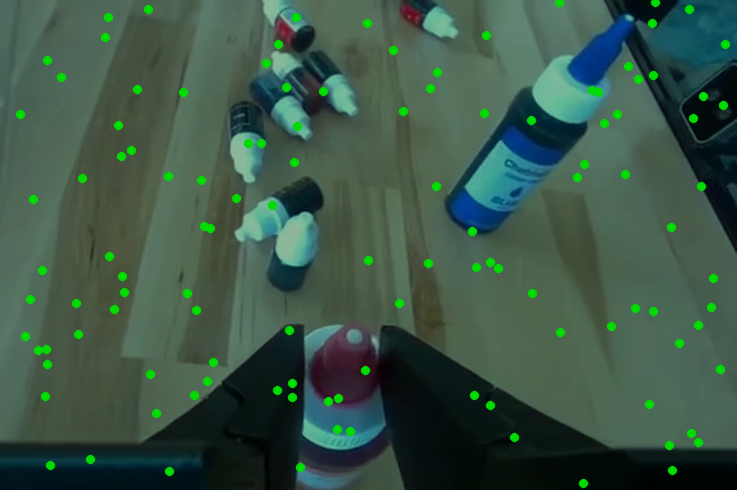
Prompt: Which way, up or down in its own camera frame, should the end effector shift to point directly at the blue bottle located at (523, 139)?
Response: Up.

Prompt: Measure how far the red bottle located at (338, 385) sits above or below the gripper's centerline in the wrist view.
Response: 4 millimetres down.

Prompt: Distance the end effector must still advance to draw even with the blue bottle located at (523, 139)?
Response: 126 millimetres.

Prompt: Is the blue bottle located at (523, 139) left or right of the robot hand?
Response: Right.

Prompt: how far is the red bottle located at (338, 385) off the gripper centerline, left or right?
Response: 3 millimetres to the left.

